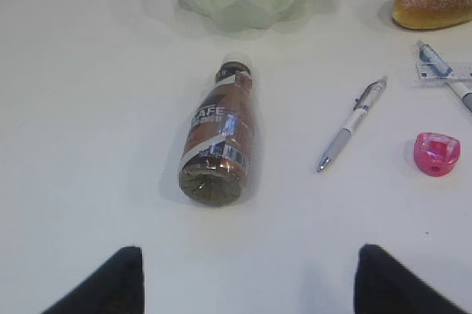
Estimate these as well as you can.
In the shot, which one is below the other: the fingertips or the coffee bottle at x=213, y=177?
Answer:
the fingertips
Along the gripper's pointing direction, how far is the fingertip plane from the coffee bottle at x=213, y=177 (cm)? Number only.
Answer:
23
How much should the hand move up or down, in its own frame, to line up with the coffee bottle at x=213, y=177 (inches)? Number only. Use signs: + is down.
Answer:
3
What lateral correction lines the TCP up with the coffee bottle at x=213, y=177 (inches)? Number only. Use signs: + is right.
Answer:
-1
